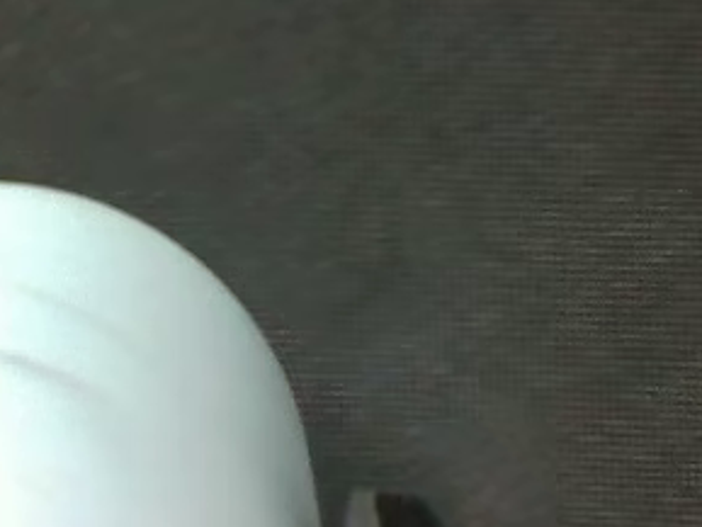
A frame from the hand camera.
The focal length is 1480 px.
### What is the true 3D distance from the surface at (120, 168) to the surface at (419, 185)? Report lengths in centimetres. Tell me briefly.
The surface at (120, 168) and the surface at (419, 185) are 6.6cm apart.

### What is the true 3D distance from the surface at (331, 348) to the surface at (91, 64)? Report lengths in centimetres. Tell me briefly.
The surface at (331, 348) and the surface at (91, 64) are 8.2cm apart.

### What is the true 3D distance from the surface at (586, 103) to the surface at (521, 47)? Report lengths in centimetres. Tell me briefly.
The surface at (586, 103) and the surface at (521, 47) are 1.9cm apart.

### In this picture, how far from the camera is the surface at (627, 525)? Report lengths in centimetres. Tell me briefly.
The surface at (627, 525) lies at roughly 33.4cm from the camera.

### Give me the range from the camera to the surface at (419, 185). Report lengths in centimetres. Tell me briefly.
Along the camera's viewing axis, the surface at (419, 185) is 32.4cm out.

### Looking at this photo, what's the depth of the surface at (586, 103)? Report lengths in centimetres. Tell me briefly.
In this image, the depth of the surface at (586, 103) is roughly 32.3cm.

